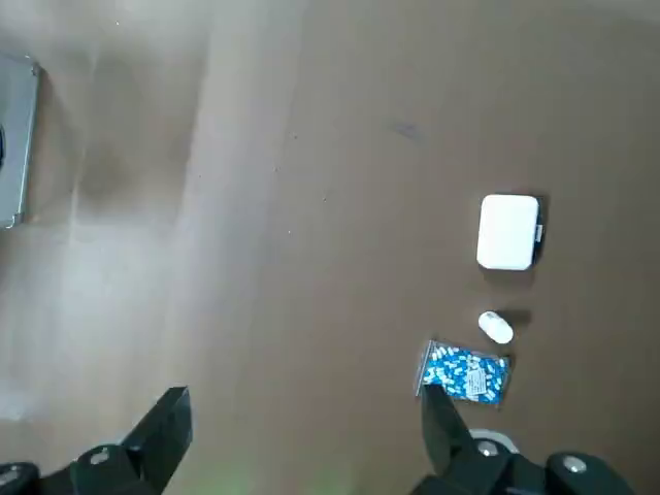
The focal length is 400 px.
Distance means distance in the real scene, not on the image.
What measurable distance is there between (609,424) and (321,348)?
493 millimetres

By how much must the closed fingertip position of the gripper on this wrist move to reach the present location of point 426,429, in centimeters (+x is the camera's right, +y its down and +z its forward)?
(4.0, 0.5, -2.4)

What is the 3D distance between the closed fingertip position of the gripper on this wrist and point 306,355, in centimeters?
50.0

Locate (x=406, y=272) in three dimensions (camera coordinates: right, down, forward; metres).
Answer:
(0.116, 0.036, 0.617)

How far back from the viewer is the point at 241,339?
63.9 centimetres

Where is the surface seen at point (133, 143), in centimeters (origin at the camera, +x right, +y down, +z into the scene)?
(-29.4, -15.7, 59.1)

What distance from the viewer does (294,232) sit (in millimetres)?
609

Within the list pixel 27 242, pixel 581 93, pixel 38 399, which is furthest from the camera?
pixel 38 399

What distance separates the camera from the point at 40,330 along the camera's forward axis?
2.106ft

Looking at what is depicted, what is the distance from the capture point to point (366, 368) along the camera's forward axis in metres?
0.643

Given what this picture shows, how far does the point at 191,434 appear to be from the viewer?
148mm

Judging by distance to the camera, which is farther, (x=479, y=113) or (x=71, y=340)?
(x=71, y=340)

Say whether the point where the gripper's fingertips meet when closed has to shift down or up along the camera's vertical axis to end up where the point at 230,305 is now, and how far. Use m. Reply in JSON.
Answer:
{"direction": "down", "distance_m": 0.035}

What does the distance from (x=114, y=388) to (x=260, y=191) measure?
1.341 ft

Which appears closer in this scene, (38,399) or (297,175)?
(297,175)

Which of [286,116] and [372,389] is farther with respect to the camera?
[372,389]

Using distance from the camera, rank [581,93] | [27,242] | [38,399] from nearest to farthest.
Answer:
[581,93] < [27,242] < [38,399]

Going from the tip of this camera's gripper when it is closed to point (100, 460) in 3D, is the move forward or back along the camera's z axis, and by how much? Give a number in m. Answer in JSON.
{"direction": "back", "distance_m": 0.061}

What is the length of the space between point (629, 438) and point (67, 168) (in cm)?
99.4

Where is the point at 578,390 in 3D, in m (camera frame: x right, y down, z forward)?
(0.401, 0.230, 0.644)

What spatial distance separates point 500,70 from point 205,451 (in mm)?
758

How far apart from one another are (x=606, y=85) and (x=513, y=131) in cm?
14.5

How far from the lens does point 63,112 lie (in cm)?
58.5

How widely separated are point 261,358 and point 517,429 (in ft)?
1.436

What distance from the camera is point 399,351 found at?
0.637m

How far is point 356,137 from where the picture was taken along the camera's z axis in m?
0.585

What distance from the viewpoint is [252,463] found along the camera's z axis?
67.3 centimetres
